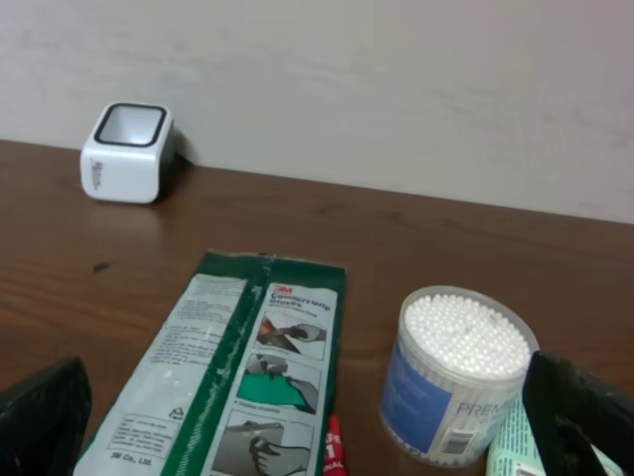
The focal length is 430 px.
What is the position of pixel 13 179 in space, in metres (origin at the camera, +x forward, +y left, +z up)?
(0.512, 0.376, 0.073)

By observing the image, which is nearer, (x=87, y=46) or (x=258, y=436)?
(x=258, y=436)

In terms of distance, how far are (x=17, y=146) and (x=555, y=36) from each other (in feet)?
2.39

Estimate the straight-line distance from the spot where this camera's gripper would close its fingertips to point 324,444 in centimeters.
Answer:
17.8

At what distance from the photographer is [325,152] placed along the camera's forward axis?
60.0cm

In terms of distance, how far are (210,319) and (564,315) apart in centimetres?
33.1

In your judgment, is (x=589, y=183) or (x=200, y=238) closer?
(x=200, y=238)

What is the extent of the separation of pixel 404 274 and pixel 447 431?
21.0 centimetres

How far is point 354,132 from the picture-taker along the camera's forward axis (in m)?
0.58

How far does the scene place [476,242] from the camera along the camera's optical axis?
52.1 cm

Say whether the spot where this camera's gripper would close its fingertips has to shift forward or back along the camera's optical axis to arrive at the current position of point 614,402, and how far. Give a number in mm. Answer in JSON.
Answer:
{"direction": "back", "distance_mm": 26}

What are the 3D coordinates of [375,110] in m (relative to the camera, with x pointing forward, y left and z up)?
(0.568, -0.077, 0.168)

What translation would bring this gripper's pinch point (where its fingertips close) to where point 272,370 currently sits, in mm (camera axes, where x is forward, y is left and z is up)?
(194, 26, -55)

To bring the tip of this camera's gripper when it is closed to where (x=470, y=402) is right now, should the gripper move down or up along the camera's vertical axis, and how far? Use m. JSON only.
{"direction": "down", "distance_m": 0.055}

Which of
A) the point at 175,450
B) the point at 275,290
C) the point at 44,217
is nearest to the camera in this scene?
the point at 175,450

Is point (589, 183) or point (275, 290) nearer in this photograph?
point (275, 290)

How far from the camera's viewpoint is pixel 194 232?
18.14 inches

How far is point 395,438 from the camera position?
276 millimetres

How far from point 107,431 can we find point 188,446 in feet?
0.16

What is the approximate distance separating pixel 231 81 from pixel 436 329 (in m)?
0.44

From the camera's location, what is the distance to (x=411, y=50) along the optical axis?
0.53 metres

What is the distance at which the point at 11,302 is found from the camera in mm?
335

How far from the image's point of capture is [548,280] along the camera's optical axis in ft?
1.54

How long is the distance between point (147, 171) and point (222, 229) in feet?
0.36

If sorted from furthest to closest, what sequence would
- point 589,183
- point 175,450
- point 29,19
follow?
1. point 589,183
2. point 29,19
3. point 175,450

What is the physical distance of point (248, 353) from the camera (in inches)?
11.77

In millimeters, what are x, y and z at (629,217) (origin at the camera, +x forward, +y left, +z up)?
(623, -444, 29)
